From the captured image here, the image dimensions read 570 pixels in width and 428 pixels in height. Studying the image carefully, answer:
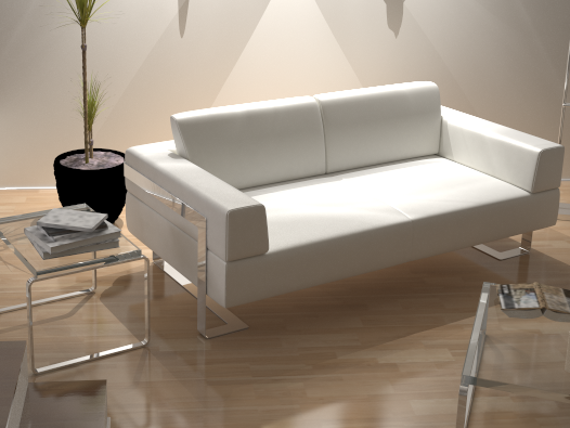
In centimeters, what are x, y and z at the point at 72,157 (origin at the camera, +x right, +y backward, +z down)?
(-107, -473, -28)

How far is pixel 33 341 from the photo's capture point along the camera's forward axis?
11.0ft

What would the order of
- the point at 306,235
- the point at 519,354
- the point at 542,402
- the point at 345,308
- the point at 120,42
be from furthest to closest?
1. the point at 120,42
2. the point at 345,308
3. the point at 306,235
4. the point at 542,402
5. the point at 519,354

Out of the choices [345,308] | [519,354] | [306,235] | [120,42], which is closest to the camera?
[519,354]

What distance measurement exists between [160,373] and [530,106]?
298 cm

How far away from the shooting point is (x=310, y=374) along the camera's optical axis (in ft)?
11.5

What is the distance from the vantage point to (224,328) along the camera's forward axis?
379cm

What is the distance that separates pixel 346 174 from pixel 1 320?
1.65 meters

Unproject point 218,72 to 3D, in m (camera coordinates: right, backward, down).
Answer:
(-0.36, -5.14, -0.78)

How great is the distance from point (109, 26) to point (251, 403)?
2469 millimetres

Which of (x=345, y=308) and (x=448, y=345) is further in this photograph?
(x=345, y=308)

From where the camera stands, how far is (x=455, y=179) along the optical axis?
437cm

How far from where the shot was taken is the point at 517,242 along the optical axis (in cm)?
475

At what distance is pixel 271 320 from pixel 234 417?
712 mm

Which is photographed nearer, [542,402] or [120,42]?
[542,402]

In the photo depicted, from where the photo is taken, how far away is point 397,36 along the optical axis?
17.1 ft

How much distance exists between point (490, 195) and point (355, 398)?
1.29 meters

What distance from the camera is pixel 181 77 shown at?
5118mm

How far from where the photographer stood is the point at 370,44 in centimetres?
521

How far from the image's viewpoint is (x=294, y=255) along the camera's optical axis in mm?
3634

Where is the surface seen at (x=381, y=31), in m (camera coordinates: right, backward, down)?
(0.53, -5.19, -1.01)

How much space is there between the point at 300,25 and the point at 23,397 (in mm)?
2822
